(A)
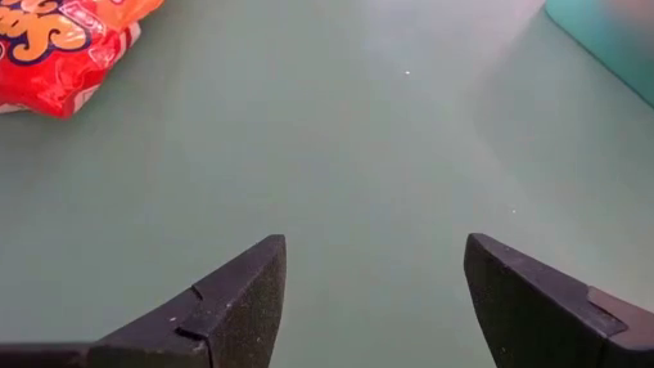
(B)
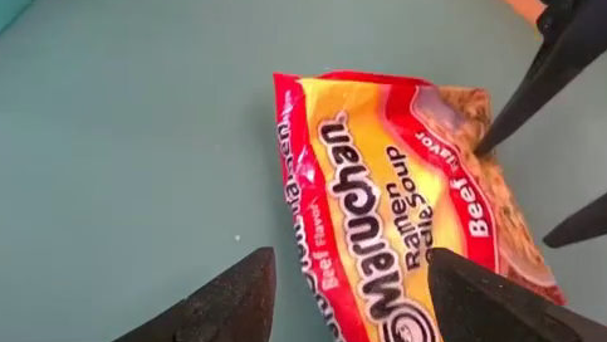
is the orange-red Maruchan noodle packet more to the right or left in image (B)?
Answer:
right
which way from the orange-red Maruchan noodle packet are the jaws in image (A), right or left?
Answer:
right
